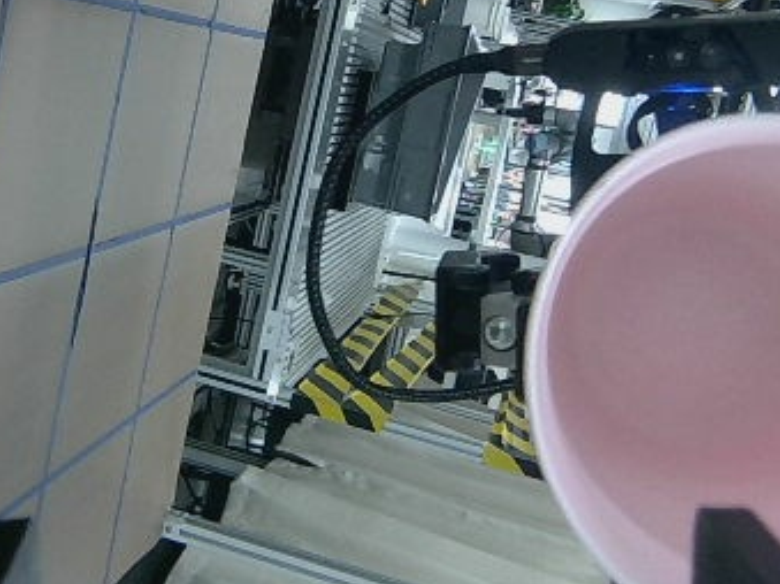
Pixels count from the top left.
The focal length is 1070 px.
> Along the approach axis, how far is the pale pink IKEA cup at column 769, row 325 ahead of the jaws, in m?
0.090 m.
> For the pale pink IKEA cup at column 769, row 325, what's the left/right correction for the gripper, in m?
0.101 m right.
